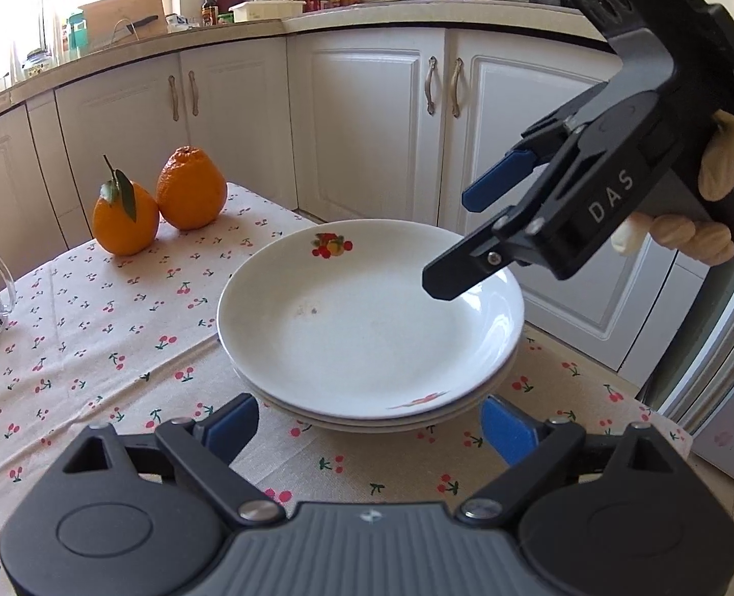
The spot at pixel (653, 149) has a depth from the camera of 9.4 cm.
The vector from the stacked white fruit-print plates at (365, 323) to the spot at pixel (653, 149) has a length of 19.1 cm.
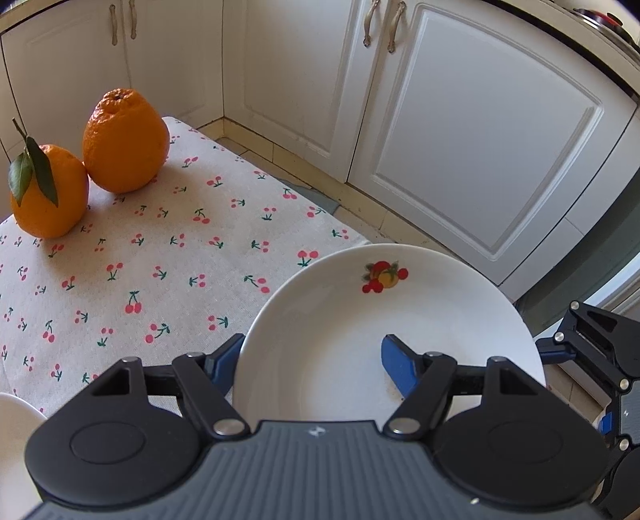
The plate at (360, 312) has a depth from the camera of 16.8 cm.
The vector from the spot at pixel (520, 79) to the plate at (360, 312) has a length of 62.5 cm.
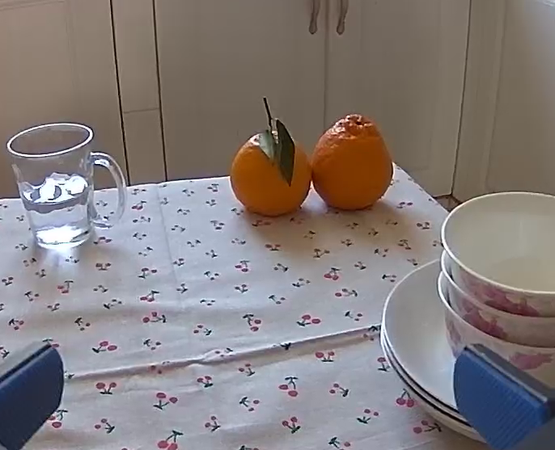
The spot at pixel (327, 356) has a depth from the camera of 41.1 cm.
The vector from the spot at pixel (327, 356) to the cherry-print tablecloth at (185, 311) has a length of 11.6 cm.
